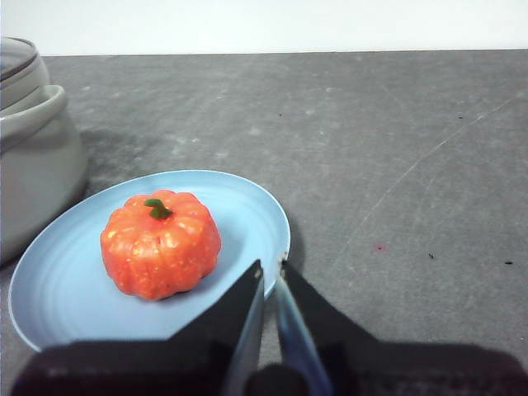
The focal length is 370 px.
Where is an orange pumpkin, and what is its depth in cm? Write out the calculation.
Position in the image: (160, 243)
Opposite edges: (103, 261), (215, 226)
Size in the image = sqrt((215 - 103)^2 + (261 - 226)^2) = 117 px
True size ≈ 7.6 cm
Distance = focal length * true size / size in the image = 370 * 7.6 / 117 = 24.0 cm
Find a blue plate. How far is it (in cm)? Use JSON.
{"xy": [57, 271], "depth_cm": 28.6}
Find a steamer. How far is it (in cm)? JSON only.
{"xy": [34, 157], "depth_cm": 28.2}
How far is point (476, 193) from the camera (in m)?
0.335
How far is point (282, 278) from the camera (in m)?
0.112
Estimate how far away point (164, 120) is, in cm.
51.5
